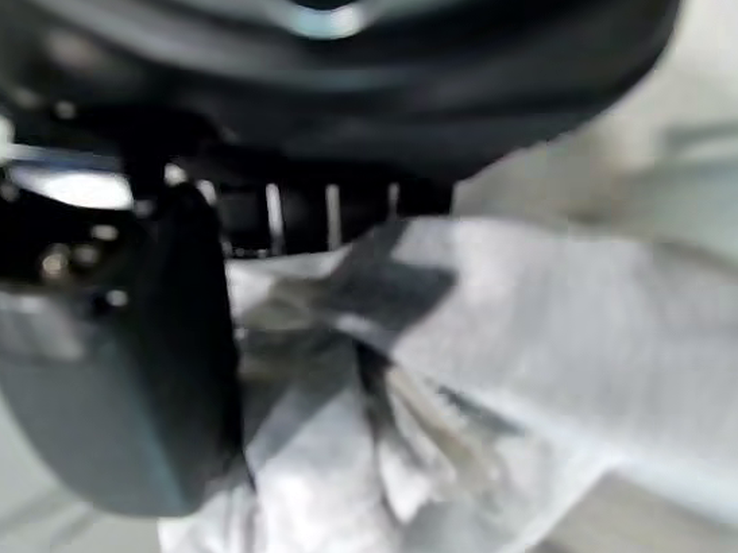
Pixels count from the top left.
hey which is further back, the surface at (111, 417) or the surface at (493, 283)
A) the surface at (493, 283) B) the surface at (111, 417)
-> A
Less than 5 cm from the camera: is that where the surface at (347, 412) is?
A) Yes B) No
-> B
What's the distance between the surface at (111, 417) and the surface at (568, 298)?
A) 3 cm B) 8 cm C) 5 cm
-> B
